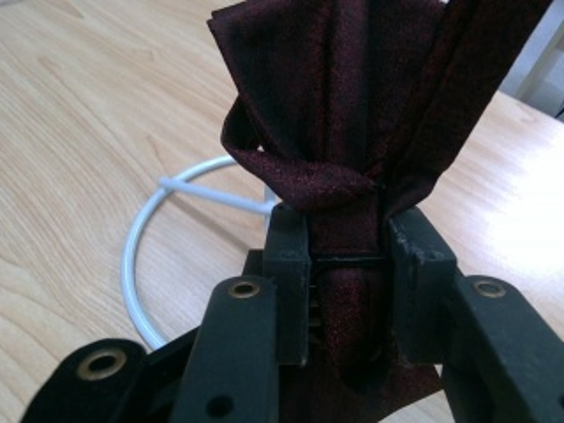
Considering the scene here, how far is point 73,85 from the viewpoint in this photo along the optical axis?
0.27 metres

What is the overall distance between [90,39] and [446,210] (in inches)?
11.50

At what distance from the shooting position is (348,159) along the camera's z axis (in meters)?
0.09

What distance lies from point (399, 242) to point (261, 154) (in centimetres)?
3.9

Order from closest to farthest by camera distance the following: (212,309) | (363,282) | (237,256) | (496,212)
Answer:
(212,309) < (363,282) < (237,256) < (496,212)

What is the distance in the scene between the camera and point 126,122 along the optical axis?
25.1 centimetres

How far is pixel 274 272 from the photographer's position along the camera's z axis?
3.07 inches

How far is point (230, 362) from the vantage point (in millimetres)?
55

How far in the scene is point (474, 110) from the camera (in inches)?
3.03

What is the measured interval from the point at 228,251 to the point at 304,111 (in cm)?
11.7

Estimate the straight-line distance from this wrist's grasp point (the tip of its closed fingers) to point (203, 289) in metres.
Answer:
0.09

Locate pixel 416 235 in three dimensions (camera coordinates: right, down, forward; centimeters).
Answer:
(3.0, 0.5, 8.4)

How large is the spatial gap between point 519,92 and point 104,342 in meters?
1.55

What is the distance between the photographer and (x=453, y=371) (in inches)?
2.80

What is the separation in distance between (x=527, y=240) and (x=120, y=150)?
0.25 m

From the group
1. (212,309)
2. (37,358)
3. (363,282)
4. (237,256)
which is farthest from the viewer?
(237,256)

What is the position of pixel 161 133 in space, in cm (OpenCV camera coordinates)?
(-7.5, -4.9, 24.7)

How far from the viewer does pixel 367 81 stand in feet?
0.28

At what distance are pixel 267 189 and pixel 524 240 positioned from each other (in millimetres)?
153

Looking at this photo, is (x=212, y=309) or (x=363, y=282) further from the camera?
(x=363, y=282)

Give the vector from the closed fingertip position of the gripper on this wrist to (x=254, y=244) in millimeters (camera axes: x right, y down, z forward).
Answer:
(-32, 10, 88)

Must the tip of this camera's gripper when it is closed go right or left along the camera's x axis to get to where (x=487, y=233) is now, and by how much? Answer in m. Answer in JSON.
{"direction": "right", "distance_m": 0.102}

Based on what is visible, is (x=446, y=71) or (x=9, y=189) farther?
(x=9, y=189)

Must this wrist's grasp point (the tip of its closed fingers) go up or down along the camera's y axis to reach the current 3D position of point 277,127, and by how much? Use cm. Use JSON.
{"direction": "up", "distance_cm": 2.6}

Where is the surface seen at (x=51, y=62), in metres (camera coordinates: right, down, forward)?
(-0.163, -0.106, 0.284)

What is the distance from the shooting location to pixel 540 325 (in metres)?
0.06

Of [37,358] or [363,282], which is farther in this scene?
[37,358]
